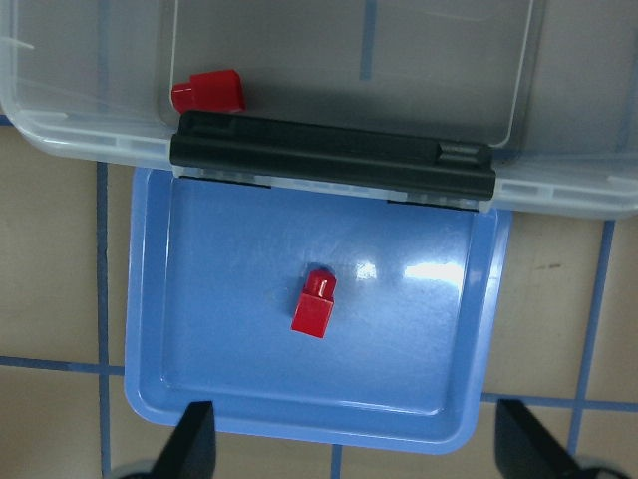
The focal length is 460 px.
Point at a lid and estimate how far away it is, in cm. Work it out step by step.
Location: (224, 253)
Edges: (129, 293), (489, 336)
Span in pixels = √((489 - 129)² + (336 - 293)²) = 363 px
Physical span ≈ 33.3 cm
Depth = focal length × physical span / span in pixels = 460 × 33.3 / 363 = 42.2 cm
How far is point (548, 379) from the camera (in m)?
0.45
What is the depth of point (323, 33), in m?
0.41
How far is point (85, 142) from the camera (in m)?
0.26
